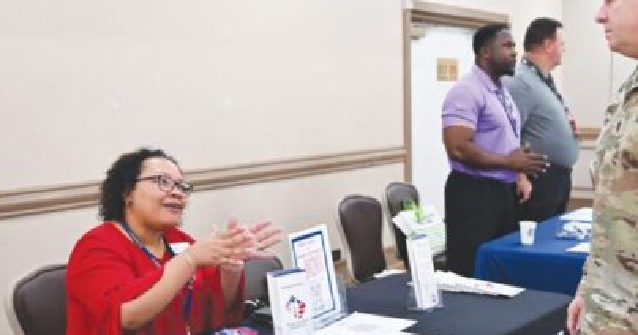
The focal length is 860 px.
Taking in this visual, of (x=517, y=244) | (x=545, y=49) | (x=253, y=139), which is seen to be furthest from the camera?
(x=253, y=139)

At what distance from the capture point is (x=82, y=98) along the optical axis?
4.00 m

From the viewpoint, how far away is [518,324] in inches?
88.1

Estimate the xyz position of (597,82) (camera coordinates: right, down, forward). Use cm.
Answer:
(290, -88, 879)

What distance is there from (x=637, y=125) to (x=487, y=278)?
179 cm

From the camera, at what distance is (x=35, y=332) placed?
2.40m

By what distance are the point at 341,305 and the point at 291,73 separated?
2.98 m

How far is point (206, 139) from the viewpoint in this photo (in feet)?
15.2

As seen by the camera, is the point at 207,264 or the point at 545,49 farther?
the point at 545,49

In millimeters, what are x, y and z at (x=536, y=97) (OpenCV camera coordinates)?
(1087, -352, 4258)

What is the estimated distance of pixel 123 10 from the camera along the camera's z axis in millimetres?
4159

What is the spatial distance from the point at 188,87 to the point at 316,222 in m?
1.40

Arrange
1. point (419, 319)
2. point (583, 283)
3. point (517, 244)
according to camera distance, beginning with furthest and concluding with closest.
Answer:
point (517, 244)
point (419, 319)
point (583, 283)

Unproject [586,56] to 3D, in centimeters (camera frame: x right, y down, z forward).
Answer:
(277, -115, 879)

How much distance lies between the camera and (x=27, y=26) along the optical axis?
3778mm

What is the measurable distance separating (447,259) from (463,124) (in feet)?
2.35

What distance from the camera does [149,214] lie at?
7.63 feet

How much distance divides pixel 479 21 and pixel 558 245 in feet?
12.9

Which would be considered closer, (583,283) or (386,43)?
(583,283)

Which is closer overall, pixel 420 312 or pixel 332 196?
pixel 420 312

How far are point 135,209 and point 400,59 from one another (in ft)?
13.2

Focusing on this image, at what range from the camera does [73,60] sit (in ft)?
13.0

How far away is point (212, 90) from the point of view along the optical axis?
4.64 meters
